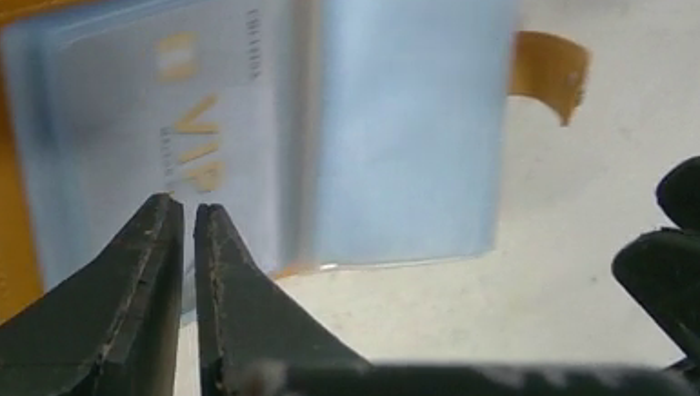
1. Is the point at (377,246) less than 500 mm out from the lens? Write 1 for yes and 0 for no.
1
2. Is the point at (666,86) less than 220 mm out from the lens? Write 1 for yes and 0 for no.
0
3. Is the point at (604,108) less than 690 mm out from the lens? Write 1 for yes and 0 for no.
1
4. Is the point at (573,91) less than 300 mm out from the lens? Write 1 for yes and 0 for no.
1
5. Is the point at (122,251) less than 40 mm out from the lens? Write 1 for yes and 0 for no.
0
